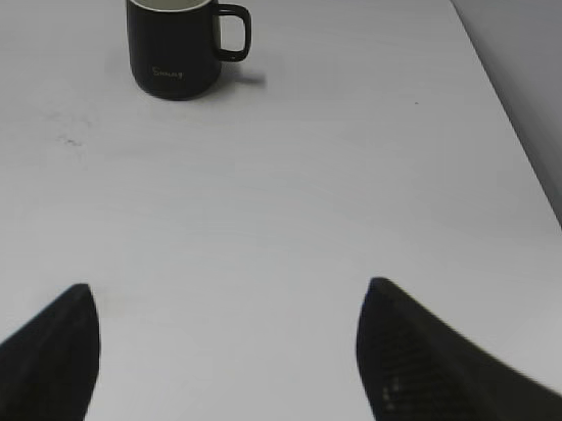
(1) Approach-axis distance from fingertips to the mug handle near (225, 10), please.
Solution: About 0.382 m
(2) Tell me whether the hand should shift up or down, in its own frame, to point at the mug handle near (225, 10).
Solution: Up
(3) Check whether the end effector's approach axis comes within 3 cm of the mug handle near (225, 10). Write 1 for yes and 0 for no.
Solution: 0
